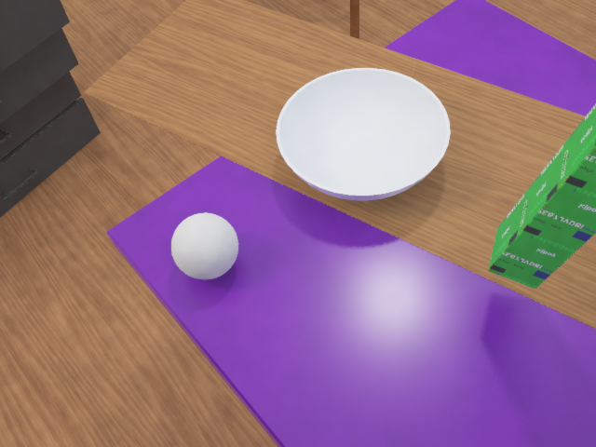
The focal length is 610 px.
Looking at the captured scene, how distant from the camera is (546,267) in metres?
0.430

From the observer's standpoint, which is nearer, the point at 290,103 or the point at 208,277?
the point at 208,277

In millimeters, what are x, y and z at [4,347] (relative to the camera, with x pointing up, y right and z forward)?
(-301, -712, 1489)

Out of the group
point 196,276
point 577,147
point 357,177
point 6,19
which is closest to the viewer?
point 577,147

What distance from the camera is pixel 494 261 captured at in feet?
1.469

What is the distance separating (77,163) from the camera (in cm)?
181.3

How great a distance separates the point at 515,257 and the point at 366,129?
0.233 meters

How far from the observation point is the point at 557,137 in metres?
0.596

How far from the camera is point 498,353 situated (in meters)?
0.479

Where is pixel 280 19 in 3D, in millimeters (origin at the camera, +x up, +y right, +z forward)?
(244, -21, 733)

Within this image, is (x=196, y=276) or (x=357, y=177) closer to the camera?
(x=196, y=276)

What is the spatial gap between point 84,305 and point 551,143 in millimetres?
1257

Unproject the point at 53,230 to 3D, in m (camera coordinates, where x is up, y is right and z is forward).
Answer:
(-0.019, -0.668, 1.679)

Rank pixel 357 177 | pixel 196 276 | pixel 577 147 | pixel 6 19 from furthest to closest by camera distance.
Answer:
pixel 6 19 → pixel 357 177 → pixel 196 276 → pixel 577 147

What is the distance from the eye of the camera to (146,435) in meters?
1.341

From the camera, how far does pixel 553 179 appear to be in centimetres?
38.2

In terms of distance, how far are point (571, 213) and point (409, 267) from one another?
17.3cm

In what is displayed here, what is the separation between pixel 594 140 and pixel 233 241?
28.5cm

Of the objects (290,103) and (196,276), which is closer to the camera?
(196,276)

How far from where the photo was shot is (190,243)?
0.496 metres

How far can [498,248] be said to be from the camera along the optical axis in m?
0.451

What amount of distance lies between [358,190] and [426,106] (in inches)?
4.13

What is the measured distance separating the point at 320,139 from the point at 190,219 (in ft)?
0.558
